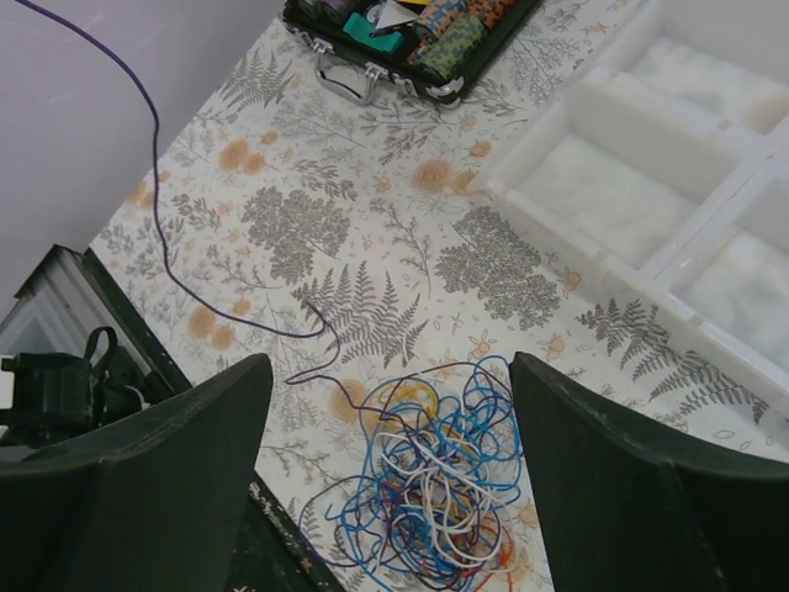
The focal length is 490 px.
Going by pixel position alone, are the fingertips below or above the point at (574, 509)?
above
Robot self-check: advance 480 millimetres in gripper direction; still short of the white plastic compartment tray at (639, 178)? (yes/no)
no
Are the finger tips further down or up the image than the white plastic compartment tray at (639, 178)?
down
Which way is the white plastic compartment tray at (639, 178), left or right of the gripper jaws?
right
